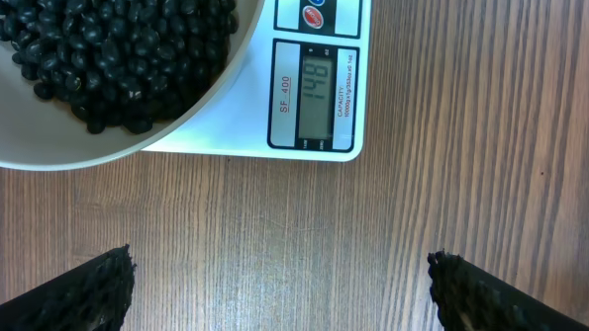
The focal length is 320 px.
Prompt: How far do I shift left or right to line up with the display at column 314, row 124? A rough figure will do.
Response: 16 mm right.

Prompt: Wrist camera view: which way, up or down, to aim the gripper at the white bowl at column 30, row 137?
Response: Up.

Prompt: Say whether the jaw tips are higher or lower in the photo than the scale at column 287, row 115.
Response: Lower.

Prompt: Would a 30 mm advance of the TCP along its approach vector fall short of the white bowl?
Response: Yes.

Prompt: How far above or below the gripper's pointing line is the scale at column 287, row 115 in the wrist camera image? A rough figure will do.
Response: 6 mm up.

